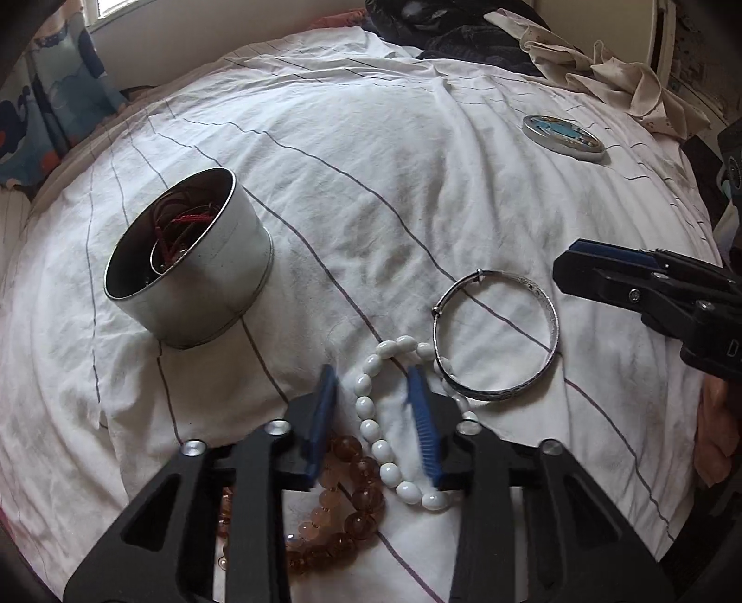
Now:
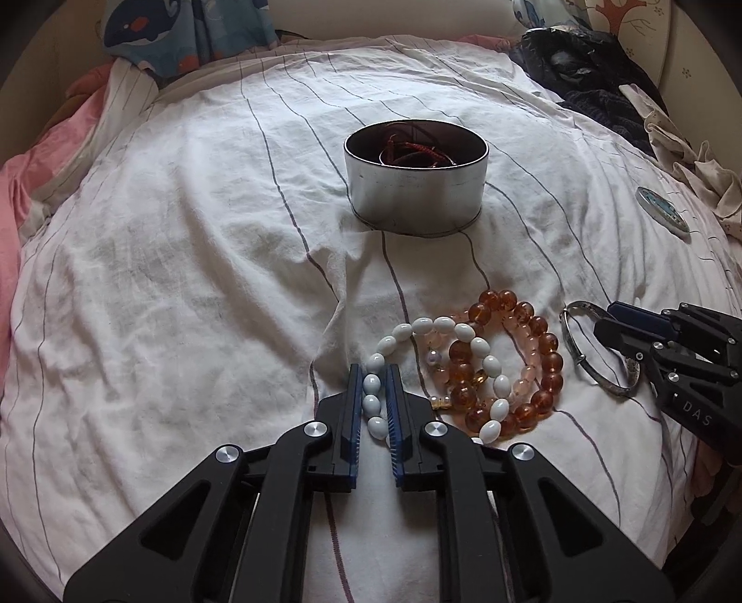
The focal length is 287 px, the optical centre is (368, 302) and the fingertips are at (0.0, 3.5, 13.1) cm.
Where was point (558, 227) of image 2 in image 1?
[385, 239]
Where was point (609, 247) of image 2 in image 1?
[479, 231]
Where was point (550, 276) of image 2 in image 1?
[366, 342]
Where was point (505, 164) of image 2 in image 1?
[310, 174]
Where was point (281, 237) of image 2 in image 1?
[86, 401]
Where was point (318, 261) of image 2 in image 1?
[104, 423]
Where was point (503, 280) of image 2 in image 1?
[298, 377]
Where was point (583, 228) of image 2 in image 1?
[434, 217]
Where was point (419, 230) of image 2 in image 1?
[196, 337]
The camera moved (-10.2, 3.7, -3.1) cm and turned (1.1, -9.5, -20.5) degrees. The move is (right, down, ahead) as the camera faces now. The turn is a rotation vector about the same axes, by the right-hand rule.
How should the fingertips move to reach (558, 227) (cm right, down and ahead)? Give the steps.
Same point in image 1: (385, 239)
Lens distortion: too large to triangulate
Depth ≈ 18.3 cm
Right of the camera ≈ 14.8 cm
Down from the camera ≈ -5.9 cm
From the fingertips = (right, down, depth) - fingertips = (14.8, -5.9, 18.3) - (0.0, 3.5, 13.1) = (14.8, -9.4, 5.2) cm
Between the fingers? no
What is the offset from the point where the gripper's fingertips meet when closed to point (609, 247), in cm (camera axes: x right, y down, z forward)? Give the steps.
Same point in image 1: (479, 231)
Lens distortion: too large to triangulate
Depth ≈ 17.4 cm
Right of the camera ≈ 20.2 cm
Down from the camera ≈ -4.6 cm
From the fingertips = (right, down, depth) - fingertips = (20.2, -4.6, 17.4) - (0.0, 3.5, 13.1) = (20.2, -8.1, 4.3) cm
Between the fingers? no
